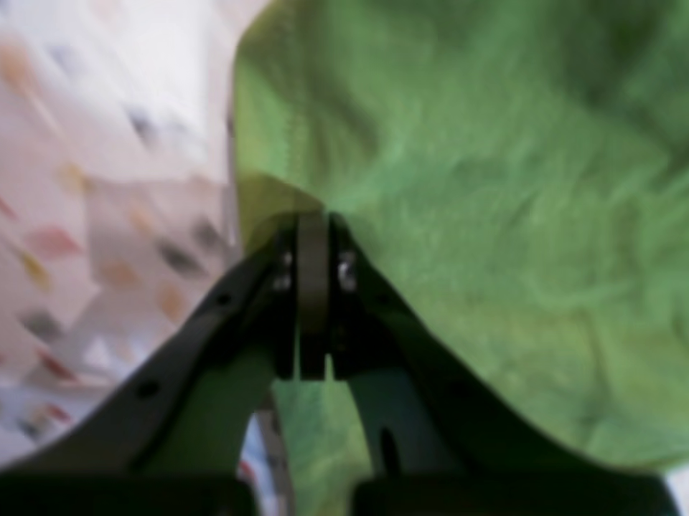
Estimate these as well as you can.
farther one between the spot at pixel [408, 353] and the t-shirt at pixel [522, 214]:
The t-shirt at pixel [522, 214]
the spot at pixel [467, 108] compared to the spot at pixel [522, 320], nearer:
The spot at pixel [467, 108]
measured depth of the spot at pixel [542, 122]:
4 inches
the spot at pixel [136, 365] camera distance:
5 inches
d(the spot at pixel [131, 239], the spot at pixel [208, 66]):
2 inches
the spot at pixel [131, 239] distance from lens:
4 inches
